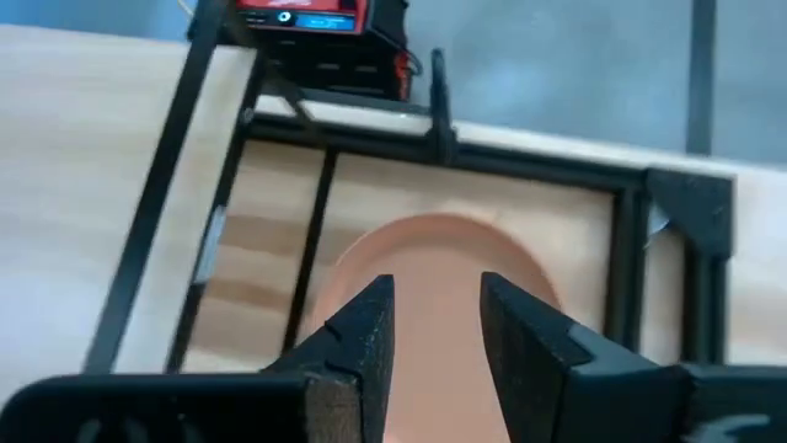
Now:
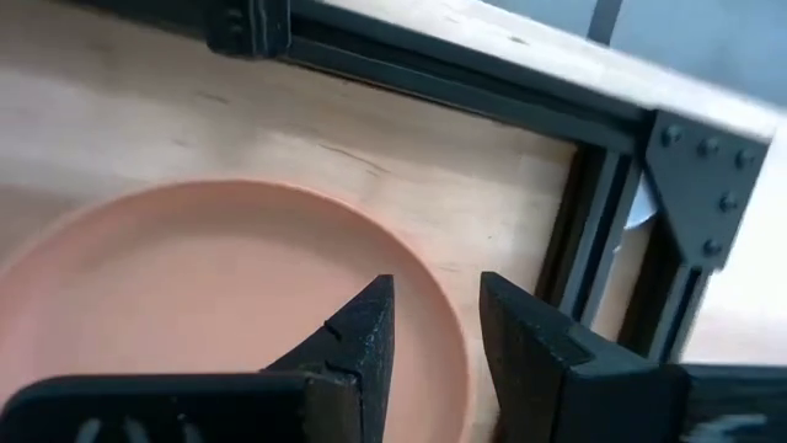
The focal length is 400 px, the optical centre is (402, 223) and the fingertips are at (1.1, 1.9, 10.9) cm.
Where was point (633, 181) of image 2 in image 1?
[646, 206]
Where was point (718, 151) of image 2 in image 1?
[694, 185]
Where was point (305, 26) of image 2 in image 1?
[464, 152]
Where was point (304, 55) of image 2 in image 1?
[464, 161]
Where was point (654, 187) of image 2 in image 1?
[661, 208]
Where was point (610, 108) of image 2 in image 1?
[620, 170]
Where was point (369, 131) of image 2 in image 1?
[498, 195]
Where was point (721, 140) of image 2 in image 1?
[695, 179]
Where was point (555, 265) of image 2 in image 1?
[611, 261]
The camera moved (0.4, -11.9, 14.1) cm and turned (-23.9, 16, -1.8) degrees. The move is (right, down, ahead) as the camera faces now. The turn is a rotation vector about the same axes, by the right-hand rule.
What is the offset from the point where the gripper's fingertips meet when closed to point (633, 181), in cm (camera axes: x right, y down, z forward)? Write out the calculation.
In image 1: (646, 206)
Lens distortion: small
With the camera's turn undone = (646, 206) rotated by (23.9, -16, 1.8) degrees = (530, 44)
Disparity in y = 44 - 181 = -137 px
Pixels from centre = 44 - 223 = -179 px
Depth = (focal length * move down - pixels from centre * move ahead) / disparity = (400 * (-11.9) - (-179) * 14.1) / (-137) = (-4760 - (-2523.9)) / (-137) = -2236.1 / (-137) = 16.3 cm
Right of the camera = (x - centre x) * depth / focal length = (633 - 402) * 16.3 / 400 = 9.4 cm
Down from the camera = (y - centre y) * depth / focal length = (181 - 223) * 16.3 / 400 = -1.7 cm
Offset = (right, down, depth) - fingertips = (9.4, -1.7, 16.3) - (1.1, 1.9, 10.9) = (8.3, -3.6, 5.4) cm
Would closing now pinch that exact spot? no
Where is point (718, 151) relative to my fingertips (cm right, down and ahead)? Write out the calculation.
In image 1: (694, 185)
Lens distortion: small
With the camera's turn undone = (694, 185) rotated by (23.9, -16, 1.8) degrees = (575, 26)
Disparity in x = 575 - 718 = -143 px
Pixels from centre = 575 - 402 = 173 px
Depth = (focal length * move right - pixels from centre * move ahead) / disparity = (400 * 0.4 - 173 * 14.1) / (-143) = (160 - 2439.3) / (-143) = -2279.3 / (-143) = 15.9 cm
Right of the camera = (x - centre x) * depth / focal length = (718 - 402) * 15.9 / 400 = 12.6 cm
Down from the camera = (y - centre y) * depth / focal length = (151 - 223) * 15.9 / 400 = -2.9 cm
Offset = (right, down, depth) - fingertips = (12.6, -2.9, 15.9) - (1.1, 1.9, 10.9) = (11.5, -4.8, 5.0) cm
Would closing now pinch that exact spot? no
